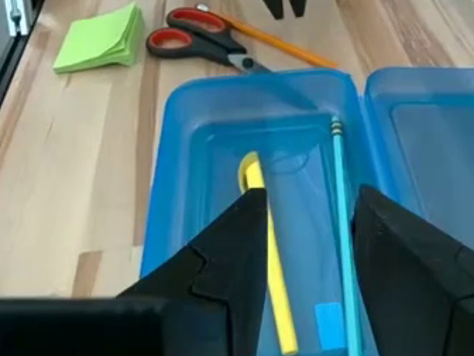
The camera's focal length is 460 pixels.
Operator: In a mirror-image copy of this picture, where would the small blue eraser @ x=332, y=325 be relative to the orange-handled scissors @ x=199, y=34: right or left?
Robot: left
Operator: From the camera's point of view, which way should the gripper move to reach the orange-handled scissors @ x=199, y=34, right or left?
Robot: left
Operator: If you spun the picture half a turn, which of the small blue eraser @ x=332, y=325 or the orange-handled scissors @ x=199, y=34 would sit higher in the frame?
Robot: the small blue eraser
